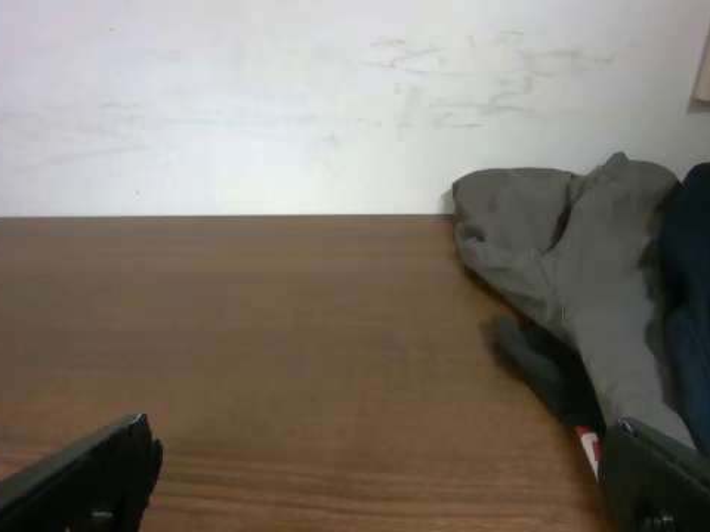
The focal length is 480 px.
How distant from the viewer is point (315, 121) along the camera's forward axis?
58.5cm

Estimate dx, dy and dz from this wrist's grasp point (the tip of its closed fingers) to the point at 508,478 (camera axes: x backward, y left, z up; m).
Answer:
(-0.183, -0.086, -0.091)

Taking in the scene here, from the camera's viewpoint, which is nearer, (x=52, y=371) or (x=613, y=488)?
(x=613, y=488)

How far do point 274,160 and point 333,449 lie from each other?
1.335 ft

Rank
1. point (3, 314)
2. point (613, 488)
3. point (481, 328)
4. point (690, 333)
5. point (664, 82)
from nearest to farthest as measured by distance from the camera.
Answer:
point (613, 488)
point (690, 333)
point (481, 328)
point (3, 314)
point (664, 82)

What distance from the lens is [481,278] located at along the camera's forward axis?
0.47 meters

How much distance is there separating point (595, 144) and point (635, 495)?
574 mm

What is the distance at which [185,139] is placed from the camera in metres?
0.61

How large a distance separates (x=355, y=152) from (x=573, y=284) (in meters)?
0.32

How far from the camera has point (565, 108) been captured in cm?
55.0

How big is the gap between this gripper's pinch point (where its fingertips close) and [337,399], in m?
0.26

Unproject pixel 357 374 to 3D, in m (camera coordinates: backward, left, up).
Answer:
(-0.364, -0.002, -0.082)

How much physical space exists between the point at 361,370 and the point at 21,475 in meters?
0.31

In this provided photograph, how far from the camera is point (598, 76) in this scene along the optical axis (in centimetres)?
53.0

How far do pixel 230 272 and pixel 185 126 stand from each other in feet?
0.70

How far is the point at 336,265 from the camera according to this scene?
516 mm

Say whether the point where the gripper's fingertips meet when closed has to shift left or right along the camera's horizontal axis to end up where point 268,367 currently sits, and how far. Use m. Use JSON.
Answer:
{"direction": "left", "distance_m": 0.071}

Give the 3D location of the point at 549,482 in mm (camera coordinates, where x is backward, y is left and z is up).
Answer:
(-273, -113, -126)

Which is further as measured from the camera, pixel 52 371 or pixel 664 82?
pixel 664 82

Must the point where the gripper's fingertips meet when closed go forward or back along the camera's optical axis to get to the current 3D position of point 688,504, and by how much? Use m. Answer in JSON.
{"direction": "back", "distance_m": 0.027}

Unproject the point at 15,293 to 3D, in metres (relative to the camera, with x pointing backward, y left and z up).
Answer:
(-0.499, 0.343, -0.028)

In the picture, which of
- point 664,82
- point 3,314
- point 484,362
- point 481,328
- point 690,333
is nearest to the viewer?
point 690,333

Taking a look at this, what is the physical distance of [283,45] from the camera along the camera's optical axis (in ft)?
1.79

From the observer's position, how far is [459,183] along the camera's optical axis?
0.58m

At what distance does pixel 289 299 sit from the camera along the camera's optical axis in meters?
0.46

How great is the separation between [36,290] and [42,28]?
0.30 meters

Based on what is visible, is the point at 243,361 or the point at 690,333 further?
the point at 243,361
